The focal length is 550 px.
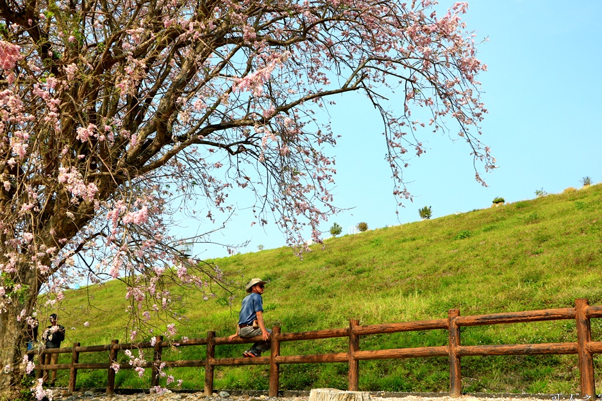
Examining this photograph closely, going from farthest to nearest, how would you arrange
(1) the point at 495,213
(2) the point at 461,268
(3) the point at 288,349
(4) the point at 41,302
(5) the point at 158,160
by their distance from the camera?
(1) the point at 495,213, (2) the point at 461,268, (3) the point at 288,349, (5) the point at 158,160, (4) the point at 41,302

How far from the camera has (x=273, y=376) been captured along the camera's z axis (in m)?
11.5

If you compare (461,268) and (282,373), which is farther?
(461,268)

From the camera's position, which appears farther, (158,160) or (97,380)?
(97,380)

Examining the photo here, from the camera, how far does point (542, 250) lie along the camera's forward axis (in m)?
19.0

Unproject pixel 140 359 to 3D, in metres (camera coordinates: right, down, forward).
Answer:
(-2.80, 2.77, 9.60)

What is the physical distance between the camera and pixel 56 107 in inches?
394

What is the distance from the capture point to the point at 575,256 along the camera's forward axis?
17.3m

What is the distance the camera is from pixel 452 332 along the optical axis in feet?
30.6

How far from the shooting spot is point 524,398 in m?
8.59

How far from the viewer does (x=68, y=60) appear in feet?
38.7

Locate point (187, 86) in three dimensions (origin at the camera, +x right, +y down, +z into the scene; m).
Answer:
(-2.72, -2.75, 13.24)

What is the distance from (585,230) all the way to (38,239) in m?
17.8

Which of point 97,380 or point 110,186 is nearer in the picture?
point 110,186

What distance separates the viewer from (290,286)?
75.5ft

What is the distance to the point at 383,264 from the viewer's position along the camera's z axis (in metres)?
22.6

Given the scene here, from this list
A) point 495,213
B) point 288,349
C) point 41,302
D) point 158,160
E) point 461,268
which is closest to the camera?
point 41,302

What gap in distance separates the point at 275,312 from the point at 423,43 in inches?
423

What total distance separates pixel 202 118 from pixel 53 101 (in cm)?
283

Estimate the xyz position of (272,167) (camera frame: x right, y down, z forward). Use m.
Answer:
(-0.70, -0.82, 13.74)

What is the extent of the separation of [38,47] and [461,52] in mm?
9047

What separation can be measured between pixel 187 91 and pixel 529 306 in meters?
10.2

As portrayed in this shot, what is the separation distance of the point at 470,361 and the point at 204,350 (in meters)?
8.72
